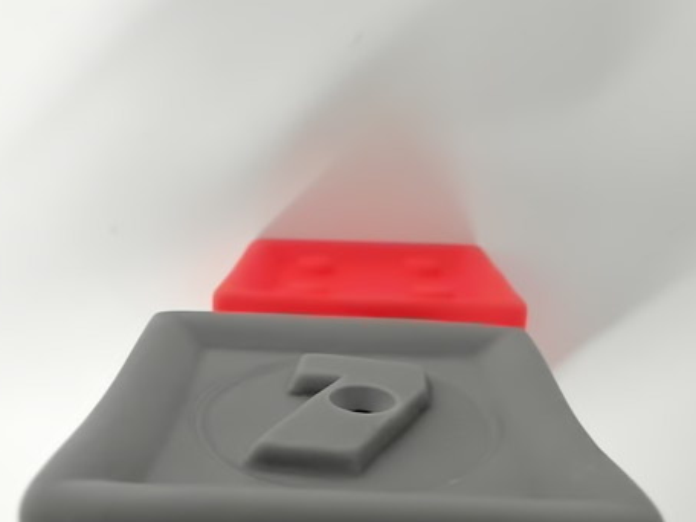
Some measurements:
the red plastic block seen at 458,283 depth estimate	5.9 inches
